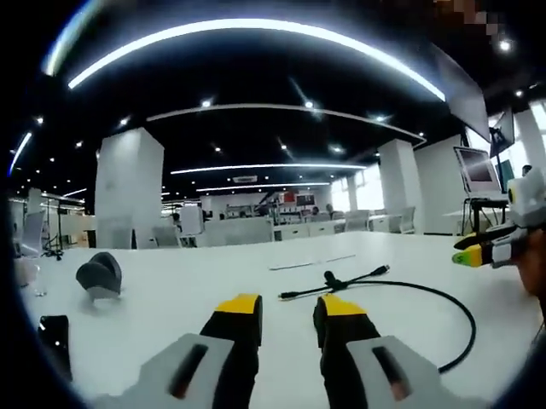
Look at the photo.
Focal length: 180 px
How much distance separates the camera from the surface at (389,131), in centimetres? 354
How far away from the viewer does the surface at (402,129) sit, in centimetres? 317
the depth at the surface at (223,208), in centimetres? 523
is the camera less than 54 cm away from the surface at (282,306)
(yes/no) yes
